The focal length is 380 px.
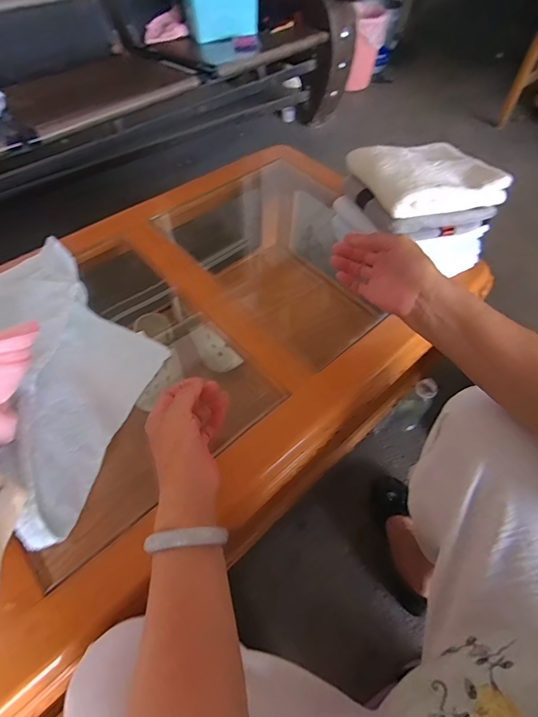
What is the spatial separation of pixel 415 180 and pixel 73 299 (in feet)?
1.71

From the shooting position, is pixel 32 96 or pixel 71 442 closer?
pixel 71 442

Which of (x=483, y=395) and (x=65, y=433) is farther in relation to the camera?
(x=65, y=433)

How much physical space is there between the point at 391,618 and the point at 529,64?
223.5cm

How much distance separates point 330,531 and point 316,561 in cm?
6.2

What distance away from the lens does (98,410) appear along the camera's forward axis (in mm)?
489

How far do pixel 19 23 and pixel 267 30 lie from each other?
0.83m

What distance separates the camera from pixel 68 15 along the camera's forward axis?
1301 millimetres

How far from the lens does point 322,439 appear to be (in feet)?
1.78

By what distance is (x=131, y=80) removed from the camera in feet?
4.20

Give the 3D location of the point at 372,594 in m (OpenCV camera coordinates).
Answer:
(0.193, 0.441, 0.717)

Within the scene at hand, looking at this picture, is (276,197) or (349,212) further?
(276,197)

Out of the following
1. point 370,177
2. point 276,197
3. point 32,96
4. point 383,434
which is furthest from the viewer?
point 32,96

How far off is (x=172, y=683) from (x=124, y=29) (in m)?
1.81

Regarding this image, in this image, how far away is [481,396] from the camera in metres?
0.41

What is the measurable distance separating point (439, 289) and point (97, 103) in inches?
54.75

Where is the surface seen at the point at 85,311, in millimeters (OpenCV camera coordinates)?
(-273, -70, 571)

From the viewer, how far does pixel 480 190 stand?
524 millimetres

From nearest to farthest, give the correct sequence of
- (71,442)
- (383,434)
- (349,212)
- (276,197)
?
(71,442) < (349,212) < (383,434) < (276,197)

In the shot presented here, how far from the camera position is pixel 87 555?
1.425 ft

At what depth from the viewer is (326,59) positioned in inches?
57.48

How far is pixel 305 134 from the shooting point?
68.13 inches

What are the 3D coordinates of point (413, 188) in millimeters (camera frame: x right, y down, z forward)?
(197, -232, 523)
